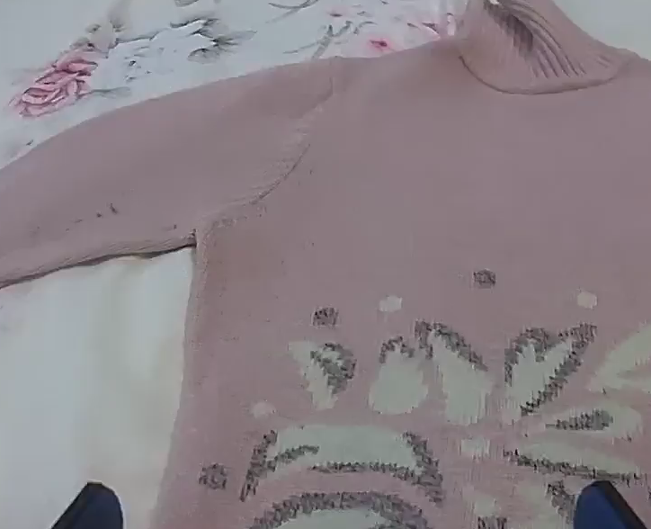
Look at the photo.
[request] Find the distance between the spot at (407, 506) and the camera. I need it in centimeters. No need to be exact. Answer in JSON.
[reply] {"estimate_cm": 20}
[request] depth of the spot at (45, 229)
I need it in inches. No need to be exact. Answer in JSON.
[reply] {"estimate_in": 13}
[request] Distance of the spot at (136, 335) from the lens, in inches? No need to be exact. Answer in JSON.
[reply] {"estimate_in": 11}
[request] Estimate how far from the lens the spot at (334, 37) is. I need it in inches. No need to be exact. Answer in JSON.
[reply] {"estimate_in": 18}
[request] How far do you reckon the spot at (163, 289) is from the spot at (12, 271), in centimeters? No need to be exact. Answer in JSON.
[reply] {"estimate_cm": 12}
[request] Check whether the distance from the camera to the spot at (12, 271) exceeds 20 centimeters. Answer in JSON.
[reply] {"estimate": true}
